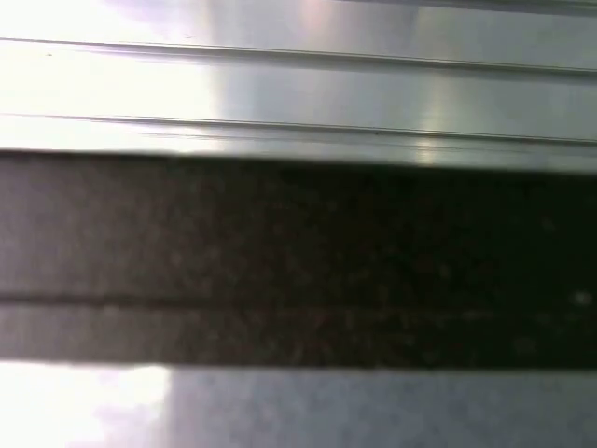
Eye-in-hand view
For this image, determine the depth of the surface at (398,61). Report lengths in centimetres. 20.8 centimetres
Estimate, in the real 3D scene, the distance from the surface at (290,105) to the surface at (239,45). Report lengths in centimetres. 4.3 centimetres
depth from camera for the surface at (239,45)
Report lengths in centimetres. 20.3 centimetres
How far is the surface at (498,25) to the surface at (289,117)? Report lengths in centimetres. 13.0 centimetres
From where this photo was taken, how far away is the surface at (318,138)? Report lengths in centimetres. 20.9 centimetres
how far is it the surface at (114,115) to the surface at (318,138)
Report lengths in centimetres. 11.5 centimetres
